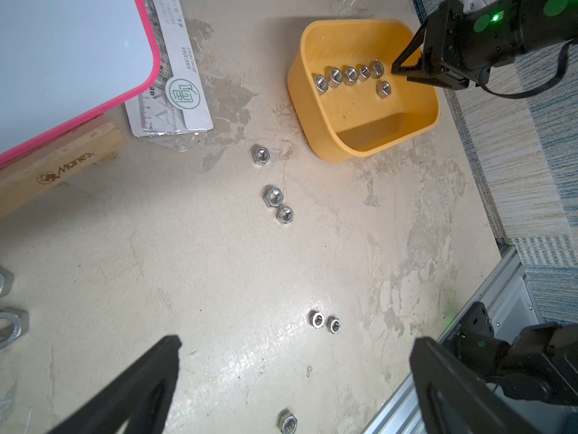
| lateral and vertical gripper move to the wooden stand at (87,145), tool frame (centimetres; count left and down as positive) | [+15.3, -4.9] |
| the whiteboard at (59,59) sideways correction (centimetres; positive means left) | +15.0 |
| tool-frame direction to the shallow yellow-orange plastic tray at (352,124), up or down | up |
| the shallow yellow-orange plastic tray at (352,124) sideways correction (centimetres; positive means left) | -7.9 |
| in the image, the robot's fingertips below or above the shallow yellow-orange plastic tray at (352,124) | below |
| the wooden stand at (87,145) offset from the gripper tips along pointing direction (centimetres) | 11.3 |
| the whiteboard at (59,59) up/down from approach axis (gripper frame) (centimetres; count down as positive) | -9.9 |
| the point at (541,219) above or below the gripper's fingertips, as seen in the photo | above |
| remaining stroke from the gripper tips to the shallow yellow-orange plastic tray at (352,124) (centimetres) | 33.0 |
